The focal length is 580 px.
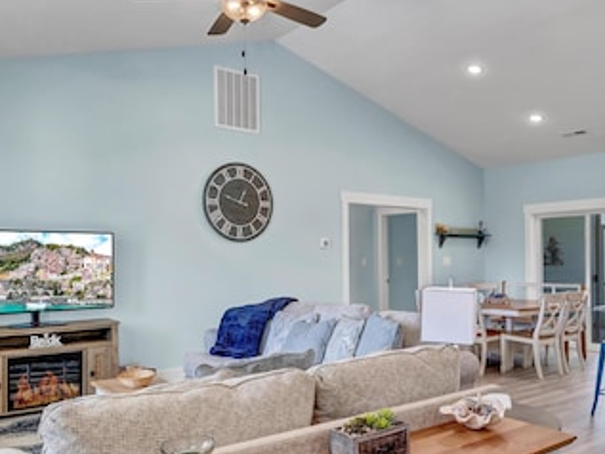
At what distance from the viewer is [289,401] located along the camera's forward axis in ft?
5.92

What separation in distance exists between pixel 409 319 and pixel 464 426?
178 centimetres

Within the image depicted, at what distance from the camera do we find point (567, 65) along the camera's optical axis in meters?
5.66

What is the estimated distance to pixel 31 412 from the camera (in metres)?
4.84

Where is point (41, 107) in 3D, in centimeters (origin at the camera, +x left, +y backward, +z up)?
(229, -535, 104)

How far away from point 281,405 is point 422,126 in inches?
259

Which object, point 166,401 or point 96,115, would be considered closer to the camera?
point 166,401

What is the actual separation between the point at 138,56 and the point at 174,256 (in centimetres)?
197

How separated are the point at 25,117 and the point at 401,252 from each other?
5.89m

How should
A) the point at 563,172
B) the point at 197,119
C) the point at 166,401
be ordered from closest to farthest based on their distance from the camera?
the point at 166,401 < the point at 197,119 < the point at 563,172

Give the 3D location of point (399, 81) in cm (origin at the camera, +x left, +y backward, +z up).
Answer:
(-114, -682, 168)

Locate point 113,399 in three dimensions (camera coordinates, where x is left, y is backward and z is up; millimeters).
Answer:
(505, -1582, -466)

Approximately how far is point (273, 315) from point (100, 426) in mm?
3529

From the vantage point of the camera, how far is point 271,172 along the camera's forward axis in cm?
657

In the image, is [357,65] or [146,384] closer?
[146,384]

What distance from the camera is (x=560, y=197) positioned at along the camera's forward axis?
788 cm

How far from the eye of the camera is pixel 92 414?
1.50 m

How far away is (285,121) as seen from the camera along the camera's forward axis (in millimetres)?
6713

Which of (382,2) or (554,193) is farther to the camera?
(554,193)

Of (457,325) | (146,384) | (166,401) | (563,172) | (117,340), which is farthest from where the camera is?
(563,172)

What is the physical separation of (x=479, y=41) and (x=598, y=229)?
356cm

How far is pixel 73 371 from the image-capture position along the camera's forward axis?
4.99 metres

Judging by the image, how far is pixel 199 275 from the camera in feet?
19.8
